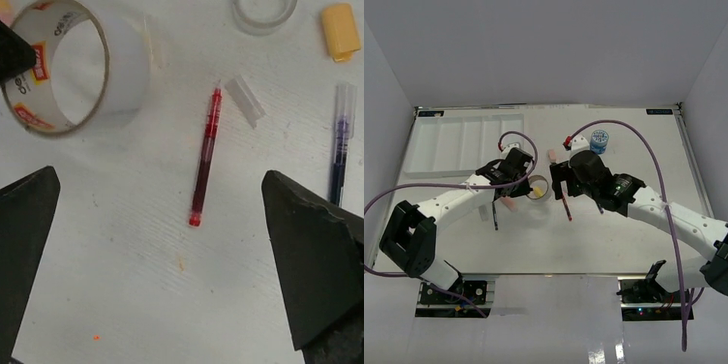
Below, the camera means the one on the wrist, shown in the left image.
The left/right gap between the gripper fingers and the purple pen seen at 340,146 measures 138 millimetres to the right.
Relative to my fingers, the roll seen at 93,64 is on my left.
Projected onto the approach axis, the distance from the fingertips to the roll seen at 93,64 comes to 180 millimetres.
